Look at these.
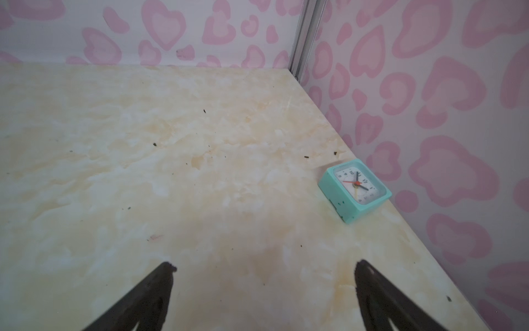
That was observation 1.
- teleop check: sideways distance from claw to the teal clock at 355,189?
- 11.3 centimetres to the right
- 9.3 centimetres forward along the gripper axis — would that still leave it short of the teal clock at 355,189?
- yes
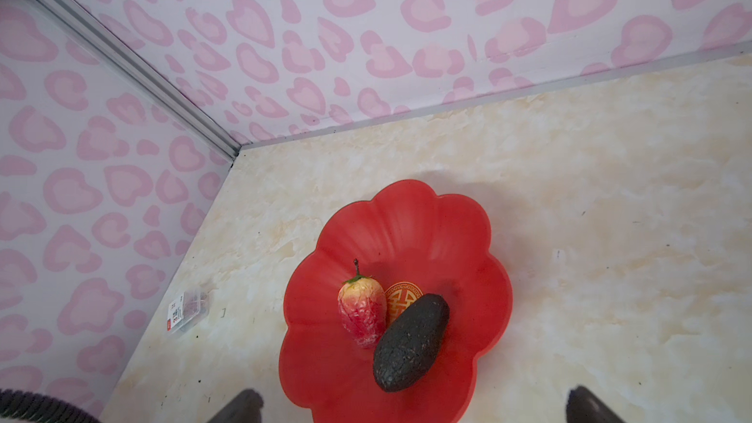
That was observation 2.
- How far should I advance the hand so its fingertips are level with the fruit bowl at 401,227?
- 28.4 centimetres
